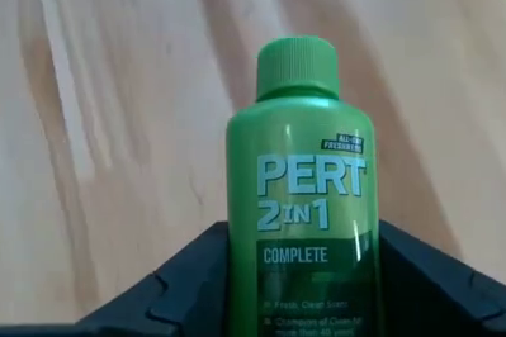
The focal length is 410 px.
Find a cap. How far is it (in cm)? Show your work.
Position in the image: (298, 62)
Edges: (257, 67), (337, 66)
Size in pixels = sqrt((337 - 257)**2 + (67 - 66)**2) = 80 px
Real size ~ 2.0 cm
Distance from the camera = focal length * real size / size in pixels = 410 * 2.0 / 80 = 10.2 cm
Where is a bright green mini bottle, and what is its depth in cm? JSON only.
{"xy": [303, 305], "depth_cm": 7.9}
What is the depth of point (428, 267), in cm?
7.6
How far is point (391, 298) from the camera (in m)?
0.086
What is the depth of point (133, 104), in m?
0.207
